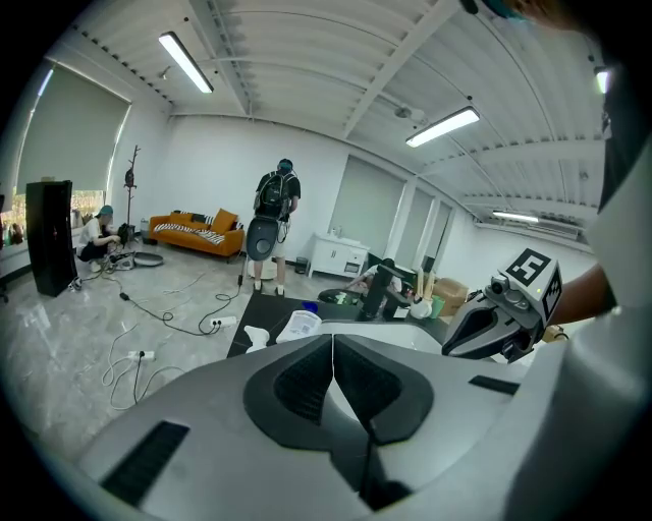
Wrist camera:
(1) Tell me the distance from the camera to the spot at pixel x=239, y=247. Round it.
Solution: 2.7m.
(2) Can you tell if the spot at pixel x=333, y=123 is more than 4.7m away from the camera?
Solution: No.
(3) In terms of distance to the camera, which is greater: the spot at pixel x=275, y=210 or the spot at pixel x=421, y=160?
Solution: The spot at pixel x=421, y=160.
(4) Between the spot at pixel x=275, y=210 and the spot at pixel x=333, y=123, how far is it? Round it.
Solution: 2.4m.
